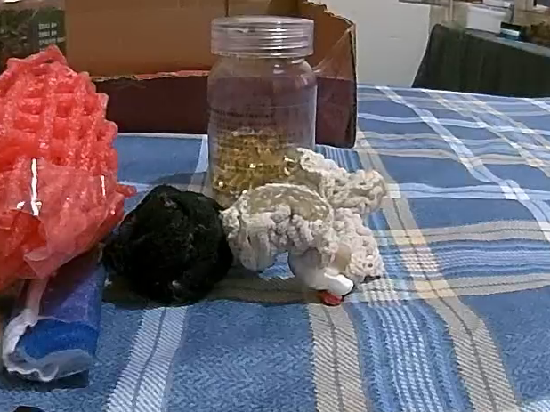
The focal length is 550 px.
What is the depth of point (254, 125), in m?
0.206
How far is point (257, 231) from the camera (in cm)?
15.3
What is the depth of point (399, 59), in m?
1.345
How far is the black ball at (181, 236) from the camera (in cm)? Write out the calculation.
Physical size ≈ 3.6 cm
Opposite edges: (140, 295), (209, 198)
Size in pixels = √((209 - 140)² + (295 - 198)²) = 119 px
Depth = focal length × physical size / size in pixels = 550 × 3.6 / 119 = 16.6 cm
